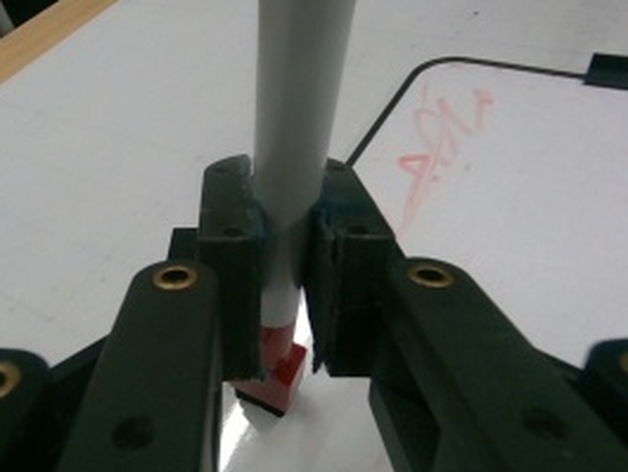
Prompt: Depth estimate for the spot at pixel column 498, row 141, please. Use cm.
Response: The camera is 20.2 cm from the spot at pixel column 498, row 141.

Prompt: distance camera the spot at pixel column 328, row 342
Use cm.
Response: The spot at pixel column 328, row 342 sits about 8.5 cm away.

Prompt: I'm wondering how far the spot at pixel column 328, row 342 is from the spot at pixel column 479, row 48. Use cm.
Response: 21.3 cm

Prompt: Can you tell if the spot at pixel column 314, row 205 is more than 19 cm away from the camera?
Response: no

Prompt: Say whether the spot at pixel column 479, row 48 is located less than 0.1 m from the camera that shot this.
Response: no

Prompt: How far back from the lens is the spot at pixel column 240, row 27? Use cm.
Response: Estimated at 29.3 cm.

